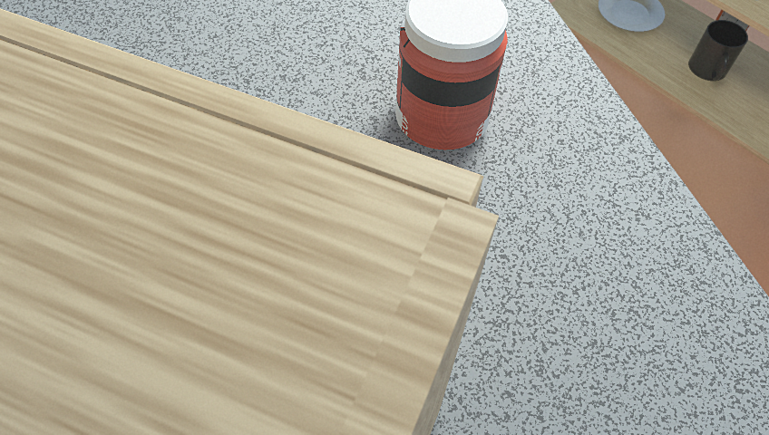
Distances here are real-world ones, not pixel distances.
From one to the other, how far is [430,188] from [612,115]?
1.140 ft

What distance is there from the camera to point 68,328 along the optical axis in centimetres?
19.3

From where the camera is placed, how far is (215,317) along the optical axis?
196mm

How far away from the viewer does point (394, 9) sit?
0.58m

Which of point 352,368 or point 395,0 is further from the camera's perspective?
point 395,0

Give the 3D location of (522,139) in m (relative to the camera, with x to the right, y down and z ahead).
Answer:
(0.105, -0.060, 0.507)

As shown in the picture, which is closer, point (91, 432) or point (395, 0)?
point (91, 432)

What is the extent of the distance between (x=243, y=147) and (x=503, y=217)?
0.27 m

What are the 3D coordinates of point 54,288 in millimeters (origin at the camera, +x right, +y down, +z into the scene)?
(-99, 21, 200)

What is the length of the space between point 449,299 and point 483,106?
289 millimetres

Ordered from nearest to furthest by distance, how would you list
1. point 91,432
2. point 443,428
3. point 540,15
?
point 91,432 < point 443,428 < point 540,15

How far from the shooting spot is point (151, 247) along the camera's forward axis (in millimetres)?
208

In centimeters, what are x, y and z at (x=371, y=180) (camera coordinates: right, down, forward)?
(-0.4, -1.2, 22.4)

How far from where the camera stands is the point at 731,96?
1537 millimetres

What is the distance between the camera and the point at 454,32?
0.42 metres

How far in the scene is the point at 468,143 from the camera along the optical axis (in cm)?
49.3

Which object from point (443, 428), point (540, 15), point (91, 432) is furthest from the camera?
point (540, 15)

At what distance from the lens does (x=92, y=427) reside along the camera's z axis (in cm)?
17.8

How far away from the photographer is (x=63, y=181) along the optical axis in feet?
0.73

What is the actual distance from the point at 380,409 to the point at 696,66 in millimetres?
1611

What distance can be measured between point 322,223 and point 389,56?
1.195ft

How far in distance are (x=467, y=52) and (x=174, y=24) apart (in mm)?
282
